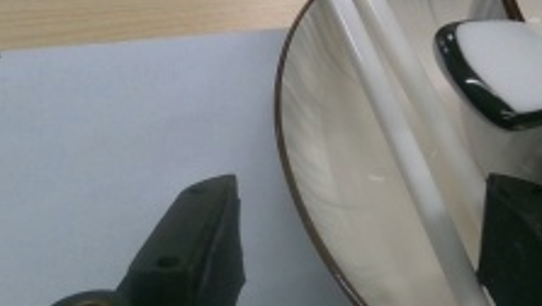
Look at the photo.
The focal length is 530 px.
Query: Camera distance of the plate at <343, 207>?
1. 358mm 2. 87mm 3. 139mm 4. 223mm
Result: 3. 139mm
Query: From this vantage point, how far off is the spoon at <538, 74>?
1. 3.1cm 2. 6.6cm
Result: 2. 6.6cm
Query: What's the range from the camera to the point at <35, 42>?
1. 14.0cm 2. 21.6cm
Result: 2. 21.6cm
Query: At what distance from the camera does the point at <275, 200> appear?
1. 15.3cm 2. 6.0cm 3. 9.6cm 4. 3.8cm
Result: 1. 15.3cm
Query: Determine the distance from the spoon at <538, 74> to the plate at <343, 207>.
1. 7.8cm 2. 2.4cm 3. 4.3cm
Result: 1. 7.8cm
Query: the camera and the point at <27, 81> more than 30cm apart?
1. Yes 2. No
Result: 2. No
